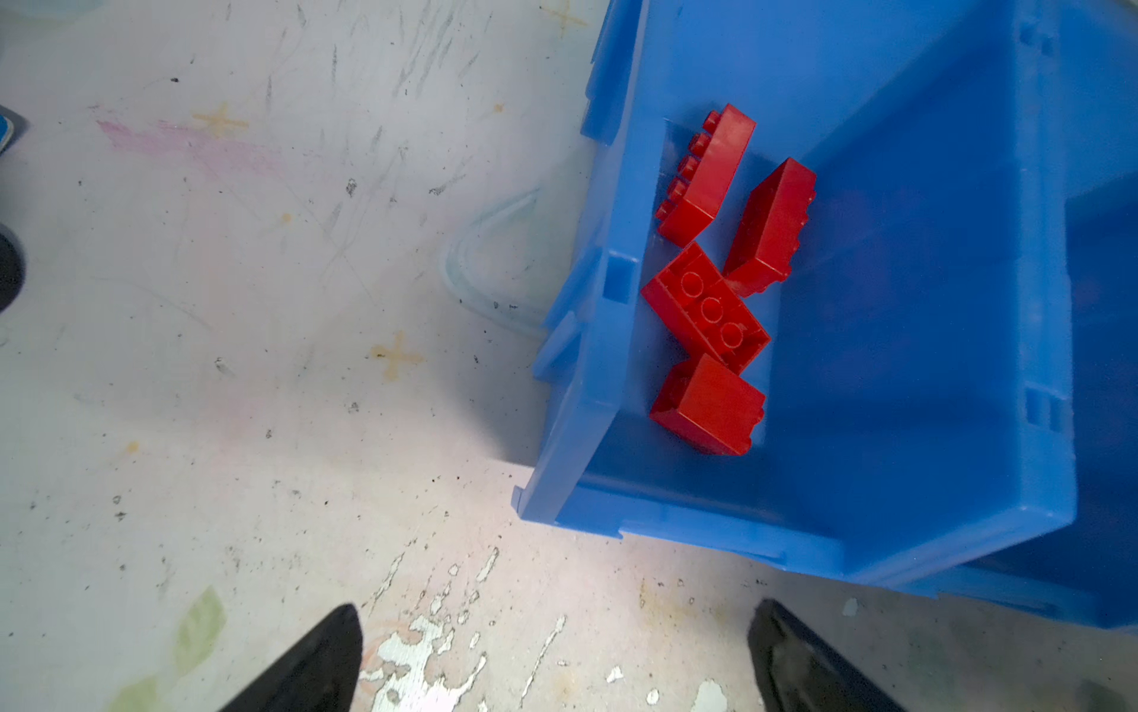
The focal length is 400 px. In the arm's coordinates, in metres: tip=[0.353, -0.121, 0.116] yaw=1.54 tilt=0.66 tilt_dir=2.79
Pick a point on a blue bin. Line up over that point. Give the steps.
Blue bin: at (924, 308)
Going straight down, the gripper lands at: (505, 525)
Gap right in the image ≈ 0.158 m
Gap up in the image ≈ 0.087 m
Image right, in the arm's axes = (cos(yaw), sin(yaw)) = (cos(1.54), sin(1.54)) = (0.031, 1.000)
Image up, in the arm's axes = (-sin(yaw), cos(yaw)) = (-1.000, 0.031)
Move = gap right × image right + gap up × image up = 0.158 × (0.031, 1.000) + 0.087 × (-1.000, 0.031) = (-0.082, 0.161) m
Goal = tip + move = (0.353, -0.121) + (-0.082, 0.161) = (0.271, 0.040) m
Length of the move = √((-0.082)² + 0.161²) = 0.181 m
Lined up to begin with (within 0.02 m)? 0.181 ≥ 0.02, so no
